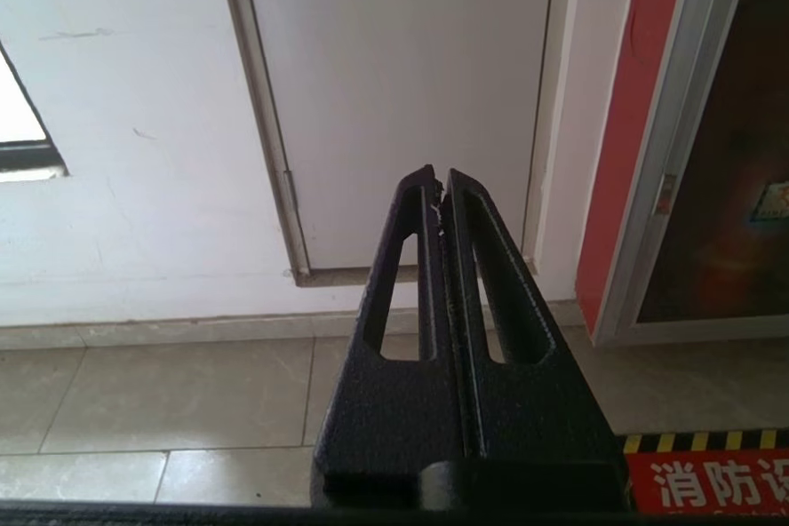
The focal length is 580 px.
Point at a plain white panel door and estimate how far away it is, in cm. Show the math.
Location: (396, 65)
Opposite edges: (268, 77), (538, 77)
Apparent span = 538 − 268 = 270 px
True span ≈ 49.2 cm
Distance = focal length × true span / apparent span = 580 × 49.2 / 270 = 105.7 cm
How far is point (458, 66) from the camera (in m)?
1.046
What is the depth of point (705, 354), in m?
1.325
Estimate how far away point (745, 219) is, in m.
1.011
